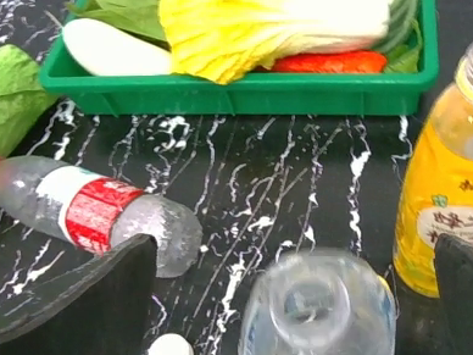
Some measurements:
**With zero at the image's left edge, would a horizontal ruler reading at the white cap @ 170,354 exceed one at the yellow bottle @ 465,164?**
No.

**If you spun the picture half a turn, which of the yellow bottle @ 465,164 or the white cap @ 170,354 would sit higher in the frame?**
The white cap.

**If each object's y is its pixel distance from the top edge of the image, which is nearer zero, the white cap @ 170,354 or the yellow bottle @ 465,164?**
The yellow bottle.

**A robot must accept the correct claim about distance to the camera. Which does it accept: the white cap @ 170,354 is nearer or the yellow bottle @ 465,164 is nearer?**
The yellow bottle is nearer.

